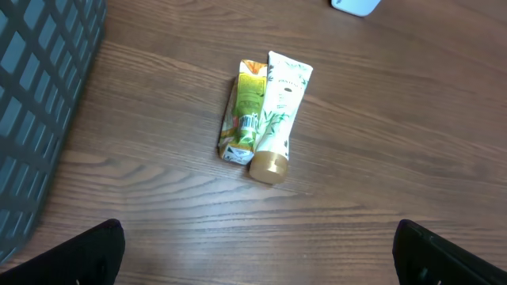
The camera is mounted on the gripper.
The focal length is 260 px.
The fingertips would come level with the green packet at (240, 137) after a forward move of 8 inches.
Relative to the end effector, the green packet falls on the left.
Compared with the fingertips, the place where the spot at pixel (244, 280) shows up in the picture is lower.
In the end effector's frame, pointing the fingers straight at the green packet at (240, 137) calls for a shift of 1 inch to the left and 2 inches down.
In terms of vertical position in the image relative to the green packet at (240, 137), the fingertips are further down.
